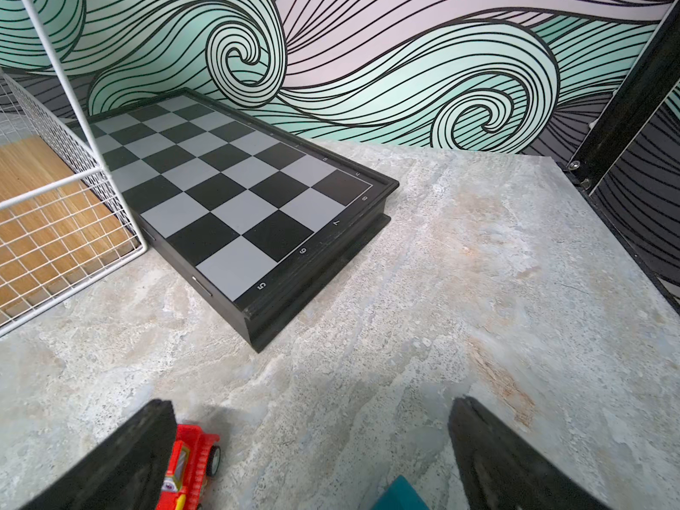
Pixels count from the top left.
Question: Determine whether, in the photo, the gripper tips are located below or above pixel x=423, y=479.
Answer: above

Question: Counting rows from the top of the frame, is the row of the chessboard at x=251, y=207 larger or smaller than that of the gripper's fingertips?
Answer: smaller

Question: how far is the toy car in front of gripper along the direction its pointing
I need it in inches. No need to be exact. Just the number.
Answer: 1

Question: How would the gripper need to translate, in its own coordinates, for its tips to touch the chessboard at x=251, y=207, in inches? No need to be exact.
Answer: 2 left, 0 up, 7 forward

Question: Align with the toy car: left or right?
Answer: left

